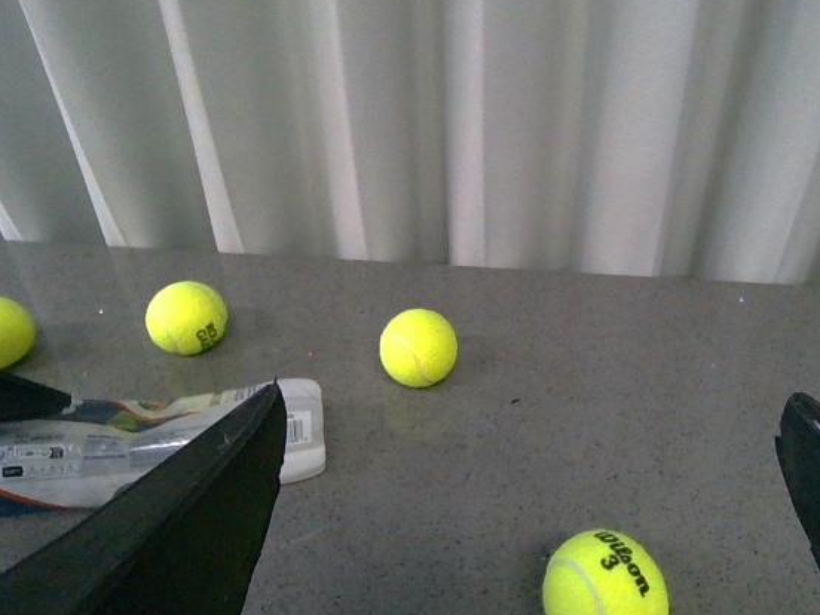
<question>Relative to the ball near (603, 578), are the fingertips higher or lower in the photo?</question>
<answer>higher</answer>
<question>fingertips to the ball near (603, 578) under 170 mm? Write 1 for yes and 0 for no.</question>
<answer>0</answer>
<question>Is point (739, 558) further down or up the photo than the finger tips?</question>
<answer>down</answer>
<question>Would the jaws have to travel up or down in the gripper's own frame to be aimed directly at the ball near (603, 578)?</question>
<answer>down</answer>
